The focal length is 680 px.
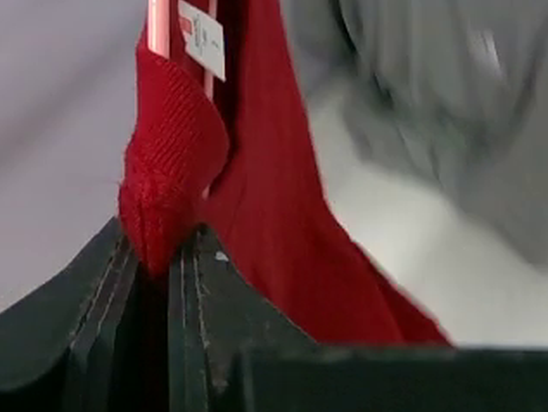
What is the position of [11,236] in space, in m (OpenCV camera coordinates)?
(-0.280, 0.033, 0.695)

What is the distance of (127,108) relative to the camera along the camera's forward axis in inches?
29.39

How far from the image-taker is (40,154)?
0.680 m

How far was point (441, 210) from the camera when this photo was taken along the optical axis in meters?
0.796

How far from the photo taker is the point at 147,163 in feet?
0.394

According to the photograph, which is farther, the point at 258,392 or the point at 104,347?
the point at 104,347

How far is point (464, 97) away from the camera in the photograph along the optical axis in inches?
27.84

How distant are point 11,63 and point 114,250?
558mm

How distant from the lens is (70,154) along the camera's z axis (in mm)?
711

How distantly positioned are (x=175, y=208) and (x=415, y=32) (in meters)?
0.632

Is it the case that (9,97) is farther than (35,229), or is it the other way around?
(35,229)

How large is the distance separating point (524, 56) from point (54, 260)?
524 millimetres

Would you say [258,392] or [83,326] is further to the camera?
[83,326]

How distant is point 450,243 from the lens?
76.6cm

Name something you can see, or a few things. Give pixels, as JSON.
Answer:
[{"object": "white label", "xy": [203, 40]}]

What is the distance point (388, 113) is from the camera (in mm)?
837

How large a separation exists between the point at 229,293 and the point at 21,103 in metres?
0.600

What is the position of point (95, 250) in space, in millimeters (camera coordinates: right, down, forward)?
(-31, 8, 116)
